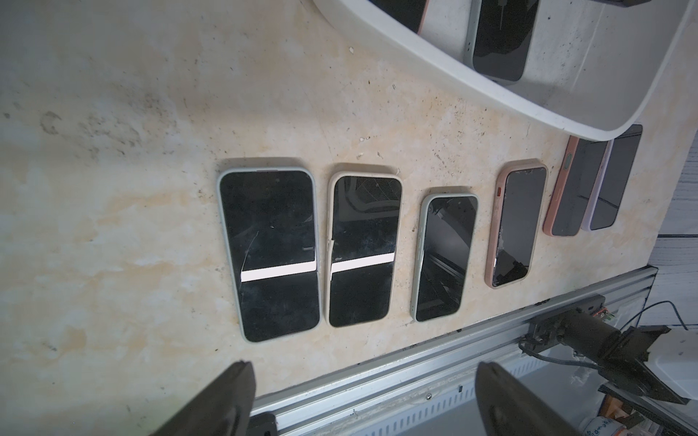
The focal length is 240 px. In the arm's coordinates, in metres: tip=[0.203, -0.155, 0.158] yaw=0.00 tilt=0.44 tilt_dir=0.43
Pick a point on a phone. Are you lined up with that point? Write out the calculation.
Phone: pixel (265, 197)
Spot straight below the gripper: (295, 246)
Error right in the image ≈ -0.021 m
Error up in the image ≈ 0.042 m
Image right, in the arm's axes = (cos(yaw), sin(yaw)) = (cos(0.00), sin(0.00)) = (1.000, 0.000)
Image up, in the arm's axes = (-sin(yaw), cos(yaw)) = (0.000, 1.000)
Move = error right × image right + error up × image up = -0.021 × (1.000, 0.000) + 0.042 × (0.000, 1.000) = (-0.021, 0.042) m
Target = tip + move = (0.203, -0.155) + (-0.021, 0.042) = (0.182, -0.113) m
Length of the move = √((-0.021)² + 0.042²) = 0.047 m
Lined up (within 0.02 m)? 0.047 ≥ 0.02, so no
